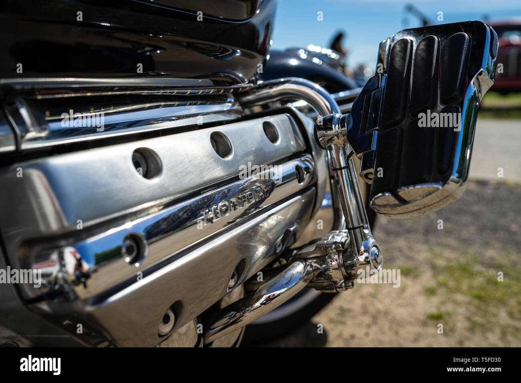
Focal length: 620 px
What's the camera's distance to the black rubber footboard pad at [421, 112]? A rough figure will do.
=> 59 cm
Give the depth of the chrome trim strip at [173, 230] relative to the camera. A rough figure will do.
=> 54 cm
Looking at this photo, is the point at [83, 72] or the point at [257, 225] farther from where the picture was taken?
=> the point at [257, 225]
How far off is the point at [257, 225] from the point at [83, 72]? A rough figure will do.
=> 22 cm
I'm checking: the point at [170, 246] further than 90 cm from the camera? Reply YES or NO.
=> NO
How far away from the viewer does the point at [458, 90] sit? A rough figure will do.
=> 58 cm
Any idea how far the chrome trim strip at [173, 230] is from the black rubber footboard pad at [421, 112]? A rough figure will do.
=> 26 cm
